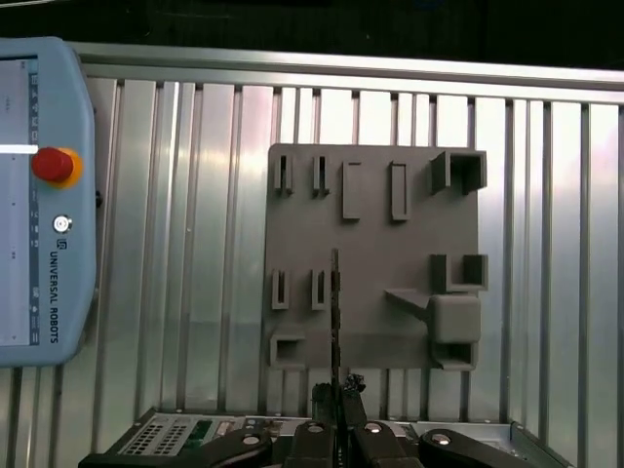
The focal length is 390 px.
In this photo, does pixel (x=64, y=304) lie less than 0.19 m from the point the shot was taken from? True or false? False
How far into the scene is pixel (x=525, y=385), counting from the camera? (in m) 0.380 m
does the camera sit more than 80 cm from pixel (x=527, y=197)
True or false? False
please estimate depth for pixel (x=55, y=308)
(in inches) 13.1 in
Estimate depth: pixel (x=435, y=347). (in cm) 36.1 cm
